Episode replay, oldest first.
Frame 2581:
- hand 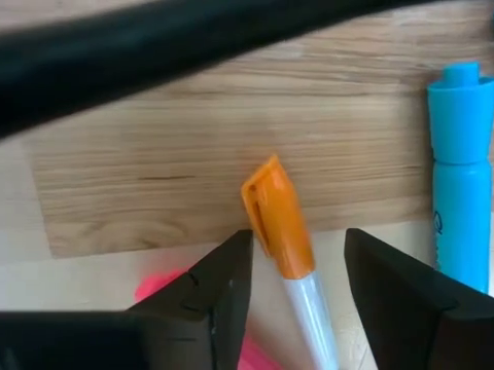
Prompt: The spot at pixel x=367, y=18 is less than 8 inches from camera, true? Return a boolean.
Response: True

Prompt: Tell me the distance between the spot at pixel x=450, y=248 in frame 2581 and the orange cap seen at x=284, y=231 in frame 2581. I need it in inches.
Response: About 2.4 inches.

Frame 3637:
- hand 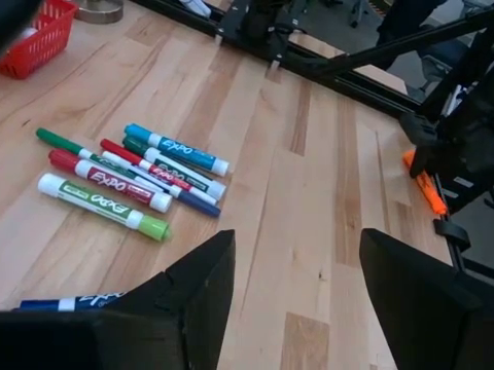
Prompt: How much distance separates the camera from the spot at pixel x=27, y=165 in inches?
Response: About 12.9 inches.

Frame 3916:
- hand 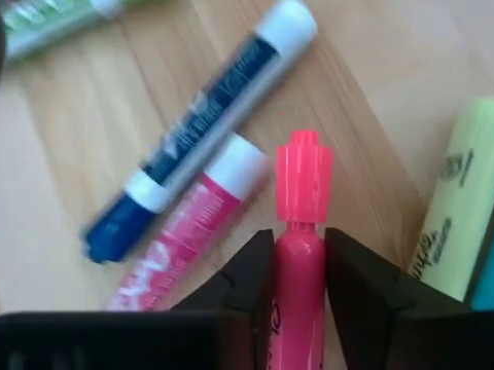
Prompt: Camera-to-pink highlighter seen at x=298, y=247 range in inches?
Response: About 3.6 inches.

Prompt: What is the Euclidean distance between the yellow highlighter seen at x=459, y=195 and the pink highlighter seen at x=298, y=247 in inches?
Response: About 2.1 inches.

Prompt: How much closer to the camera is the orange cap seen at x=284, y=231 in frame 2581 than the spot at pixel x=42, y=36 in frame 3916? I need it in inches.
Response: 2.1 inches.

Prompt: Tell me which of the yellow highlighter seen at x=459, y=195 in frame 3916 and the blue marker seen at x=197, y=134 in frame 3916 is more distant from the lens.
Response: The blue marker.

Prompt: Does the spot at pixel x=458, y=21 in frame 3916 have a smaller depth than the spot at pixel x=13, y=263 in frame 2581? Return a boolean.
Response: False

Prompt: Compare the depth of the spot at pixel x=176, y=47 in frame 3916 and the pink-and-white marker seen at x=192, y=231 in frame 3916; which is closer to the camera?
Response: The pink-and-white marker seen at x=192, y=231 in frame 3916.

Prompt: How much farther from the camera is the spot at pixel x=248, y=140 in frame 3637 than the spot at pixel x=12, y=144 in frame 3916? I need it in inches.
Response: 11.6 inches.

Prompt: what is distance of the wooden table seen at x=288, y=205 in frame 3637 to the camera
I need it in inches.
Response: About 15.8 inches.

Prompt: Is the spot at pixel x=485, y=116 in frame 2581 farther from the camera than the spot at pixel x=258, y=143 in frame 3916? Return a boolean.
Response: False

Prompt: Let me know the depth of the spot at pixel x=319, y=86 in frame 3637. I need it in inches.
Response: About 24.0 inches.

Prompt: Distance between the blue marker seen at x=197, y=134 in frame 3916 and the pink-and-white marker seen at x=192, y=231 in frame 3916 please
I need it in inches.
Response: About 1.4 inches.

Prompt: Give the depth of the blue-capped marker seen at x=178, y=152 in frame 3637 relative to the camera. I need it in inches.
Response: About 15.0 inches.

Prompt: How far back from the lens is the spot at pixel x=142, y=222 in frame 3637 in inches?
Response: About 12.3 inches.

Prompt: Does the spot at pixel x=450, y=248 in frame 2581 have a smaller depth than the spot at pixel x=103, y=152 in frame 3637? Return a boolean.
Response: True

